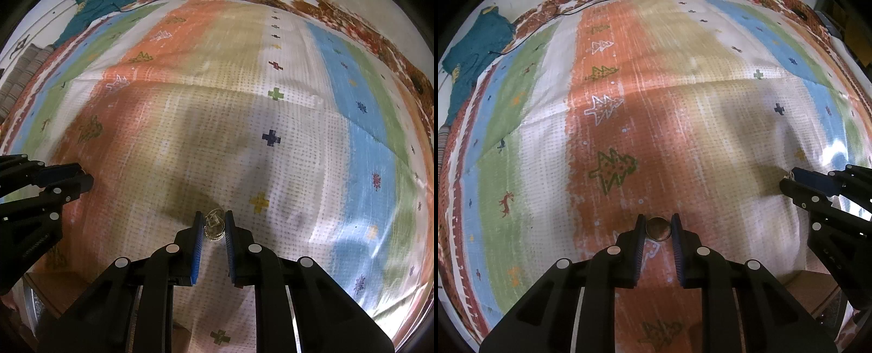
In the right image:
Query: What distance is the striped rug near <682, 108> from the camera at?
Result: That's 14.4 cm.
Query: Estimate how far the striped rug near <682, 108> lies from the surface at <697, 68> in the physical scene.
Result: I get 6.5 cm.
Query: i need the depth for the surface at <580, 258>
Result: Depth: 11.3 cm.
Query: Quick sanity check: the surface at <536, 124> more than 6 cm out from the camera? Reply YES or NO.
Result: YES
